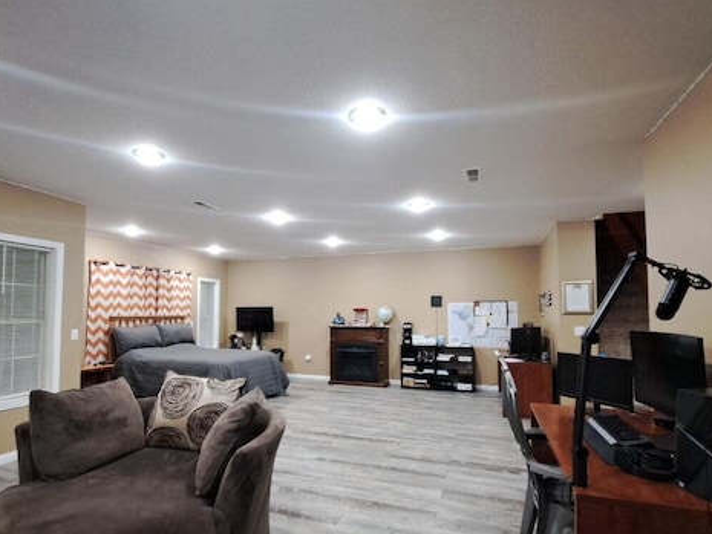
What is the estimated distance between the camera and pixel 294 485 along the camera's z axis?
273 cm

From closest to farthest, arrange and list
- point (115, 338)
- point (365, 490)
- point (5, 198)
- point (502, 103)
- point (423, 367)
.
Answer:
1. point (502, 103)
2. point (365, 490)
3. point (5, 198)
4. point (115, 338)
5. point (423, 367)

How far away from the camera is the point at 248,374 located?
517 cm

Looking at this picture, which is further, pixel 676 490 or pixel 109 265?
pixel 109 265

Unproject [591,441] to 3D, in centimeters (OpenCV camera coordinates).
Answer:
(114, 86, 175)

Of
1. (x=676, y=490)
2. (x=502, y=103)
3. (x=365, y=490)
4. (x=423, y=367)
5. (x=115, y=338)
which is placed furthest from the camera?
(x=423, y=367)

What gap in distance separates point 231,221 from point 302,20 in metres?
3.48

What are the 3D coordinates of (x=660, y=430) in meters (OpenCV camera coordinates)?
(1.63, 0.89, 1.94)

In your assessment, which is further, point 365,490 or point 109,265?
point 109,265

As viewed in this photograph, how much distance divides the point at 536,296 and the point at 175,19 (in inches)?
243

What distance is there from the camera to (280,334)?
7590 mm

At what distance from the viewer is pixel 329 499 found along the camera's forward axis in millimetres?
2537

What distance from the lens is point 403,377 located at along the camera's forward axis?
21.1ft

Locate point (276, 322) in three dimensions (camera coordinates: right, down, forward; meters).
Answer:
(-1.68, 1.19, 7.65)

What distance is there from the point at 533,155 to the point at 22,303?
4633 mm

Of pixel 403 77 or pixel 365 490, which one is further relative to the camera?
pixel 365 490

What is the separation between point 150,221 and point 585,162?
186 inches

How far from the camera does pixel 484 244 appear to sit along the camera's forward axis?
20.6 feet

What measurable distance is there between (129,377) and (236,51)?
494 cm

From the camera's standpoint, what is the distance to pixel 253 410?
1832 millimetres

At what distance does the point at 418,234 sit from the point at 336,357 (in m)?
2.86

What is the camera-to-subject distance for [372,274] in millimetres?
7149

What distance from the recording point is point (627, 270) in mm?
1490
